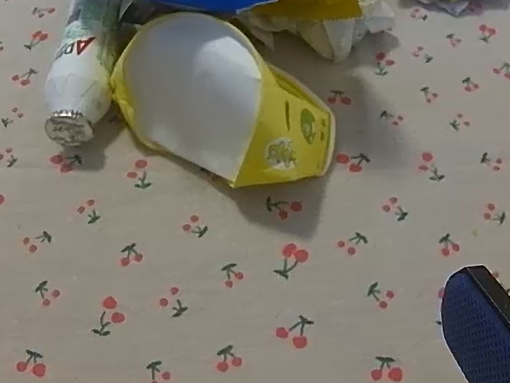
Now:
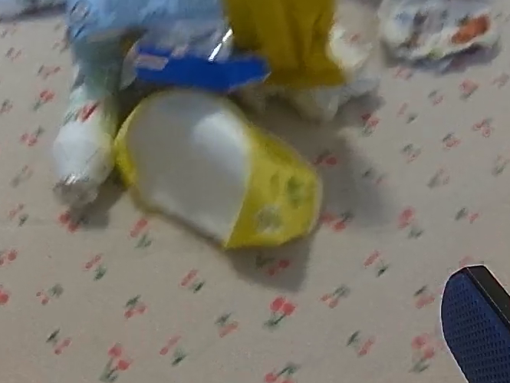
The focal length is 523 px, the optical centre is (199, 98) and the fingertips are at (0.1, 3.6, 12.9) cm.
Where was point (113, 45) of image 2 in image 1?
out of view
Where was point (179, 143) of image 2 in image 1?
[182, 72]
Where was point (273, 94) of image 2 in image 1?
[282, 29]
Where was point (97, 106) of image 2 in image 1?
[93, 39]
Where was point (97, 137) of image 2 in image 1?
[93, 71]
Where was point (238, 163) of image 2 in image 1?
[246, 91]
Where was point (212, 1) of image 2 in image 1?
out of view
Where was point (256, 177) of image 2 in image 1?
[266, 108]
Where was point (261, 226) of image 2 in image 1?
[272, 160]
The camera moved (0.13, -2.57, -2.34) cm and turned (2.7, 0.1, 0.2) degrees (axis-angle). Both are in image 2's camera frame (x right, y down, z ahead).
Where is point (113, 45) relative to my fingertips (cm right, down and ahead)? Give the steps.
In image 1: out of view, so can't triangulate
Estimated depth ≈ 32.1 cm
Right of the camera = (x - centre x) × depth / focal length = (113 - 199) × 32.1 / 523 = -5.3 cm
Down from the camera = (y - centre y) × depth / focal length = (45 - 98) × 32.1 / 523 = -3.3 cm
Offset = (right, down, depth) - fingertips = (-5.3, -3.3, 32.1) - (0.1, 3.6, 12.9) = (-5.4, -6.9, 19.2) cm
Between the fingers? no
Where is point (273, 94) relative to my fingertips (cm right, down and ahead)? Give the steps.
In image 1: (282, 29)
Lens distortion: small
Corrected for the turn = (282, 29) rotated by (-2.7, -0.1, -0.2) degrees = (280, 54)
Shift in y = 54 - 94 = -40 px
Pixels from centre = 54 - 98 = -44 px
Depth = (focal length × move down - pixels from centre × move ahead) / shift = (523 × (-2.57) - (-44) × (-2.34)) / (-40) = (-1344.11 - 102.96) / (-40) = -1447.07 / (-40) = 36.2 cm
Right of the camera = (x - centre x) × depth / focal length = (273 - 199) × 36.2 / 523 = 5.1 cm
Down from the camera = (y - centre y) × depth / focal length = (94 - 98) × 36.2 / 523 = -0.3 cm
Offset = (right, down, depth) - fingertips = (5.1, -0.3, 36.2) - (0.1, 3.6, 12.9) = (5.0, -3.9, 23.3) cm
Between the fingers? no
